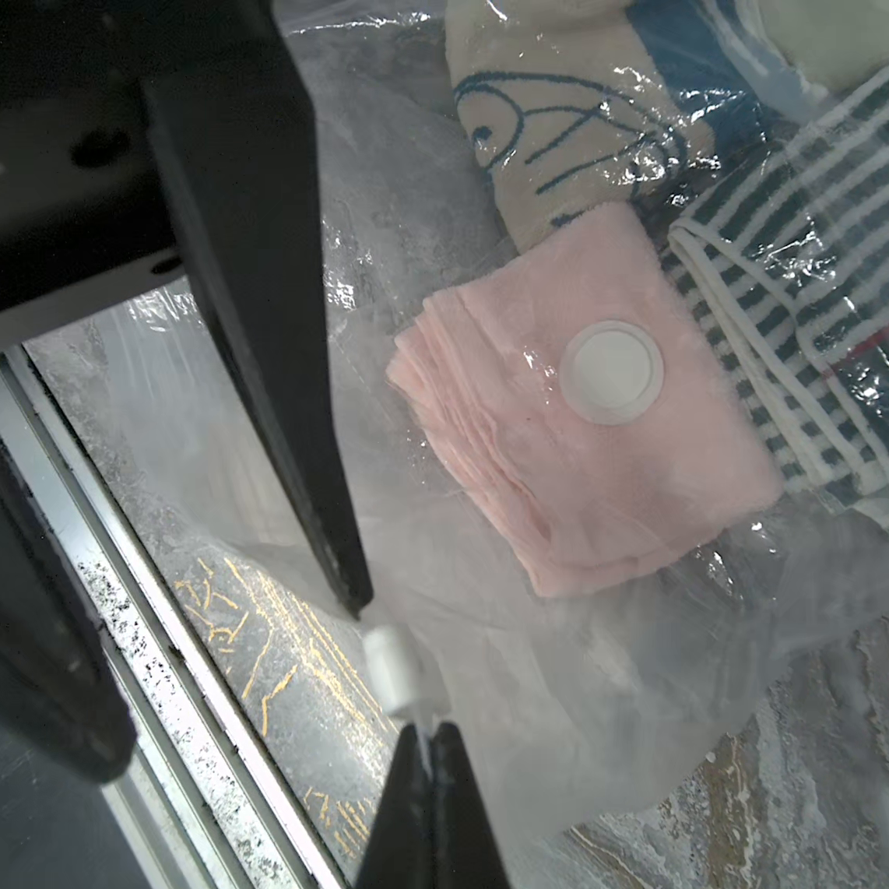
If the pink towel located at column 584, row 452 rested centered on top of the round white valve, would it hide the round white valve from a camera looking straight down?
yes
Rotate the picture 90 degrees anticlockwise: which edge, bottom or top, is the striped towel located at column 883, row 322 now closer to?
top
